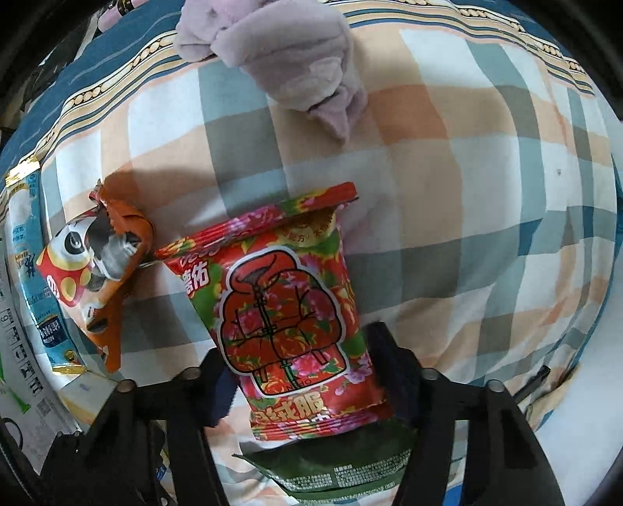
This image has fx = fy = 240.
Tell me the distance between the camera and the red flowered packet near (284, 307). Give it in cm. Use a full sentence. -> Along the camera's viewing axis, the red flowered packet near (284, 307) is 8.3cm out.
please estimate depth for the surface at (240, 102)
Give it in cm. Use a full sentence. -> Relative to the camera, the surface at (240, 102) sits at a depth of 7.9cm.
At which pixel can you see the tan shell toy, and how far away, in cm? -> I'd need a view that shows the tan shell toy, and this one doesn't.
